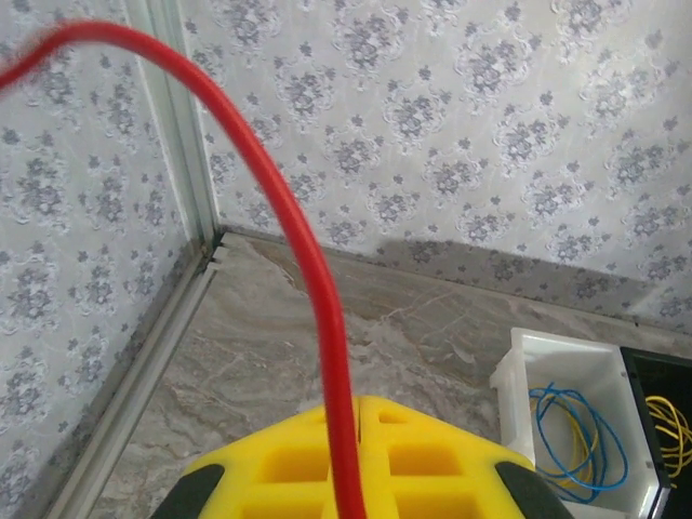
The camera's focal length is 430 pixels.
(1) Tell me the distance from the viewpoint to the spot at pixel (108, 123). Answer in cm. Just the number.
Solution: 38.7
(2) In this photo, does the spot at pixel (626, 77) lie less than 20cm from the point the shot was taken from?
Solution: nope
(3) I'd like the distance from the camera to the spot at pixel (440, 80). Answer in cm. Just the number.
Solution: 40.3
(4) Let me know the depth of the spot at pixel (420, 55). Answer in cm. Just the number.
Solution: 38.9
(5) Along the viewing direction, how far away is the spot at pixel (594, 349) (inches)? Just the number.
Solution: 18.1
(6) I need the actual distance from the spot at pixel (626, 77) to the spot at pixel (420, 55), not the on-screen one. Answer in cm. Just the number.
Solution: 18.2
